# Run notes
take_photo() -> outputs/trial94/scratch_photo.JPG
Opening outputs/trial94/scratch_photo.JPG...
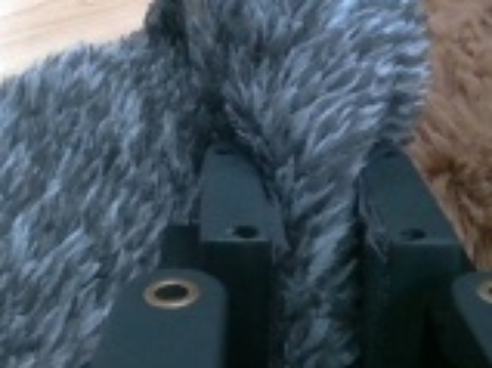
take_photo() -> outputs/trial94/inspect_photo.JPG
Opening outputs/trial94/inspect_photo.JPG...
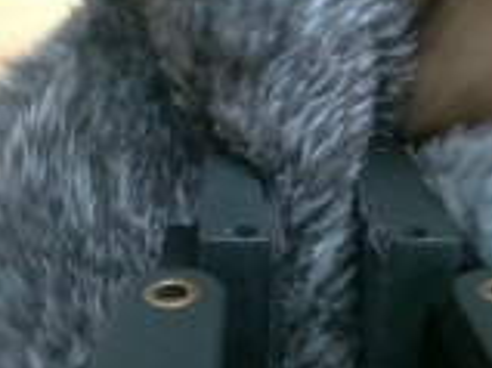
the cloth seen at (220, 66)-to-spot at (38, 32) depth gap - 8.4cm
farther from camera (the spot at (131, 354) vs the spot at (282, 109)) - the spot at (282, 109)
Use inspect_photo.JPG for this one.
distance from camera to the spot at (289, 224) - 9.3cm
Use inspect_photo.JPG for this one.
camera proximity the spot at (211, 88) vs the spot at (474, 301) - the spot at (474, 301)
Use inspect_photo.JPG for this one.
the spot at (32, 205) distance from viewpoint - 11.1cm
